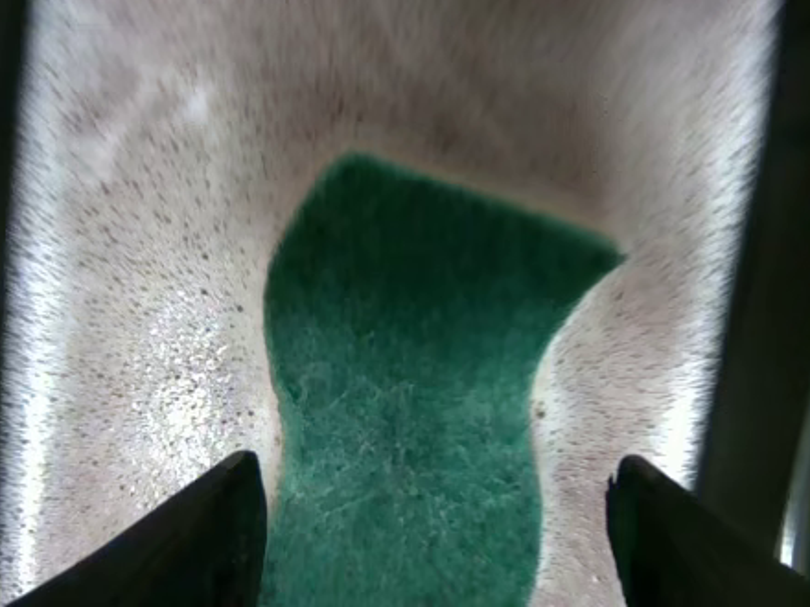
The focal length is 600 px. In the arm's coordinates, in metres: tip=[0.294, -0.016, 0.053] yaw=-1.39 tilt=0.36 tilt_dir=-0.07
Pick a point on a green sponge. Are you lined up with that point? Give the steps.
Green sponge: pixel (429, 282)
Going straight down, the gripper lands at: (417, 410)
Offset right in the image ≈ 0.002 m
Offset up in the image ≈ 0.028 m
Image right, in the arm's axes = (cos(yaw), sin(yaw)) = (cos(-1.39), sin(-1.39)) = (0.180, -0.984)
Image up, in the arm's axes = (-sin(yaw), cos(yaw)) = (0.984, 0.180)
Move = offset right × image right + offset up × image up = 0.002 × (0.180, -0.984) + 0.028 × (0.984, 0.180) = (0.028, 0.003) m
Target = tip + move = (0.294, -0.016) + (0.028, 0.003) = (0.322, -0.013) m
Length of the move = √(0.028² + 0.003²) = 0.028 m
Lined up (within 0.02 m)? 0.028 ≥ 0.02, so no
